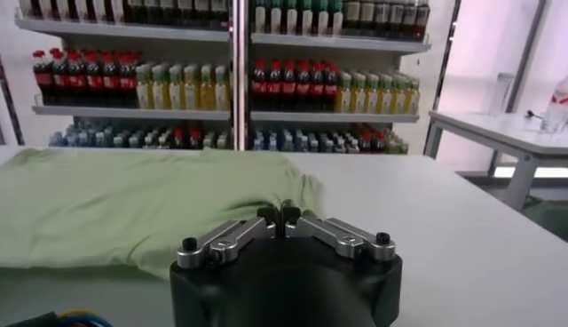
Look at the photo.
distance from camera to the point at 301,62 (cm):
150
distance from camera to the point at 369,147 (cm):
156
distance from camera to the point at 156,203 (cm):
43
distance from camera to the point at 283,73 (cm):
143
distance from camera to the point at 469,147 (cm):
234
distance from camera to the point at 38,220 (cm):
38
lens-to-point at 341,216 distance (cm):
43
